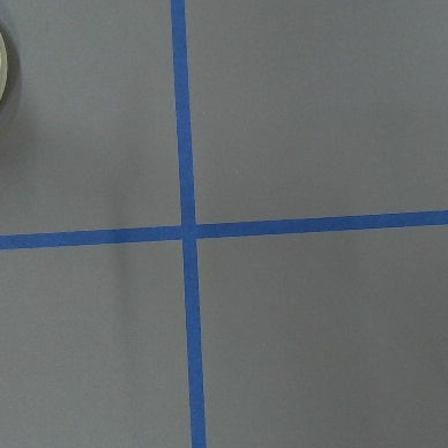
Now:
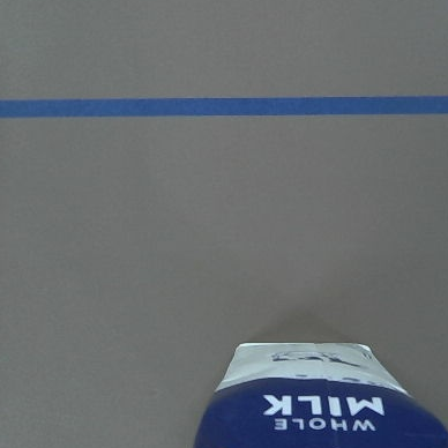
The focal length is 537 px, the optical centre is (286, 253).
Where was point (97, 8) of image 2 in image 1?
[429, 138]
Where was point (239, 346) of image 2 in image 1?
out of view
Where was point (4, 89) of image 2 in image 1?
[358, 206]
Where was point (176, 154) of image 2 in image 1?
out of view
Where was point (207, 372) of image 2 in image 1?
out of view
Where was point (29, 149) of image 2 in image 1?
[382, 253]
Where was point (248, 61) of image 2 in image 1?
out of view
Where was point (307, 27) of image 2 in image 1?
out of view
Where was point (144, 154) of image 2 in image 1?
out of view
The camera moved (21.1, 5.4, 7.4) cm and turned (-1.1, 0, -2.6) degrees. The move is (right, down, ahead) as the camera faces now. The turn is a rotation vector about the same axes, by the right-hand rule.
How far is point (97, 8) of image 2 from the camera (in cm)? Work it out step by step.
Same point in image 1: (429, 138)
Lens distortion: small
With the camera's turn undone = (429, 138) rotated by (1.1, 0, 2.6) degrees = (435, 134)
Disparity in x = 435 - 97 = 338 px
Pixels from centre = 435 - 286 = 149 px
Depth = (focal length * move right - pixels from centre * move ahead) / disparity = (537 * 21.1 - 149 * 7.4) / 338 = (11330.7 - 1102.6) / 338 = 10228.1 / 338 = 30.3 cm
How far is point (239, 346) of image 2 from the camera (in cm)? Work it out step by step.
Same point in image 1: out of view, so can't triangulate
Depth by eye ~ 29.7 cm
